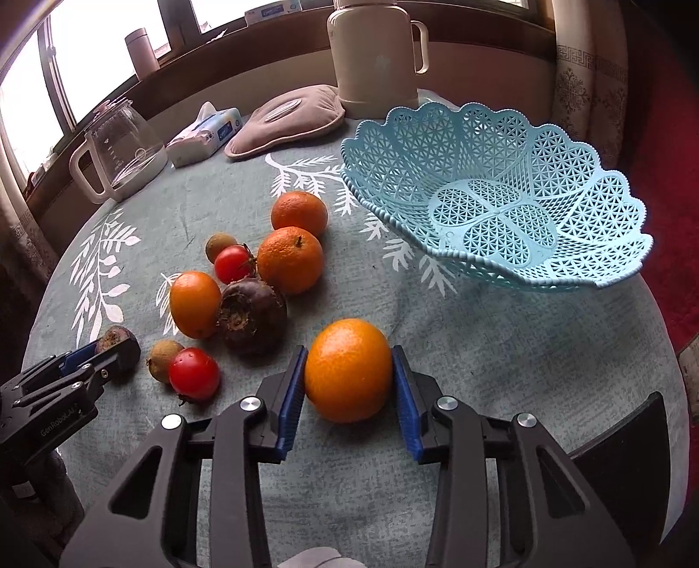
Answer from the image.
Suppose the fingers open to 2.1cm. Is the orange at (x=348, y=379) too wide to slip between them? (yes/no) yes
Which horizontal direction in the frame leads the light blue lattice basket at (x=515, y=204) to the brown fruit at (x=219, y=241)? left
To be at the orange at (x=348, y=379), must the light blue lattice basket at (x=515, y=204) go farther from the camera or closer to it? closer
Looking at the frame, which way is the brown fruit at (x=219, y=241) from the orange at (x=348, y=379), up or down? up
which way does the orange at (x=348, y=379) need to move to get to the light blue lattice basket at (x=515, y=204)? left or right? right
